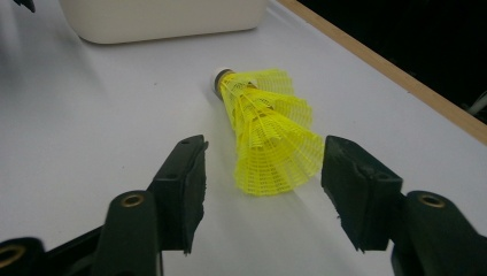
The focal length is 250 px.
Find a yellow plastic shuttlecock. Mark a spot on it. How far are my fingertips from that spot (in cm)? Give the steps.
Where the fingertips would meet: at (262, 152), depth ~ 11.2 cm
Yellow plastic shuttlecock: at (279, 147), depth ~ 19.9 cm
Forward = object depth - fingertip depth = 19.9 - 11.2 = 8.7 cm
Right of the fingertips ~ 2.0 cm
Down from the fingertips ~ 0.1 cm
Distance = sqrt(forward**2 + right**2 + down**2) = sqrt(8.7**2 + 2.0**2 + 0.1**2) = 8.9 cm
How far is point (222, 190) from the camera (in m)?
0.18
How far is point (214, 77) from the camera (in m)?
0.23
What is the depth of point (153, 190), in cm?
6.9
